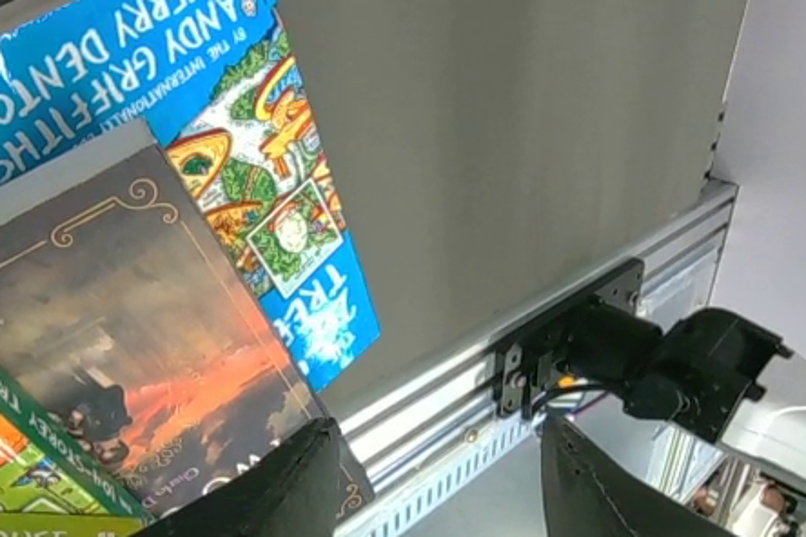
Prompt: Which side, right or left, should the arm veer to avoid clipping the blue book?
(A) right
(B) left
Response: A

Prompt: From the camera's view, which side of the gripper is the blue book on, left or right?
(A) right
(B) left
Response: B

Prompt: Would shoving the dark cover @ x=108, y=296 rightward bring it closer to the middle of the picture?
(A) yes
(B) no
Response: A

